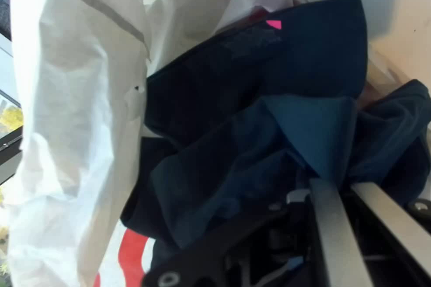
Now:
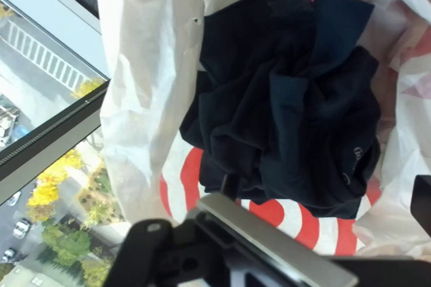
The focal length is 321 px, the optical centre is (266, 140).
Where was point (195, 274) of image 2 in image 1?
on the gripper
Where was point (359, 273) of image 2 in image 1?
on the gripper
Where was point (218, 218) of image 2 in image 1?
on the gripper
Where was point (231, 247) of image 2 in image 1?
on the gripper
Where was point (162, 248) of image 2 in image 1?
on the gripper
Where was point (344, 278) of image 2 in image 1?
on the gripper
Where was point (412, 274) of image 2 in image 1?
on the gripper
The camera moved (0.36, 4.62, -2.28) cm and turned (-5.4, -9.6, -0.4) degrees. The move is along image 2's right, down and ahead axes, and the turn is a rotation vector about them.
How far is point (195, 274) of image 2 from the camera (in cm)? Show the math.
Match in image 1: it moves with the camera, so can't triangulate
Depth ≈ 11.2 cm
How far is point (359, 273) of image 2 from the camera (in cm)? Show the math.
Match in image 1: it moves with the camera, so can't triangulate
Depth ≈ 8.8 cm
